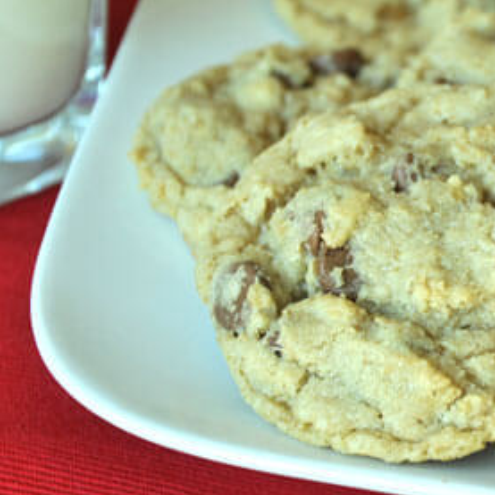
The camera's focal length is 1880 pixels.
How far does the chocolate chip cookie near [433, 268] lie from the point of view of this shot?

about 29.5 centimetres

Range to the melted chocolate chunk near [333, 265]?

about 29.8 centimetres

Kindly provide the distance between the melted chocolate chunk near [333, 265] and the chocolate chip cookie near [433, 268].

about 1.6 centimetres

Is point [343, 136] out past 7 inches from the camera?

yep

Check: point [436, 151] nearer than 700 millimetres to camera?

yep

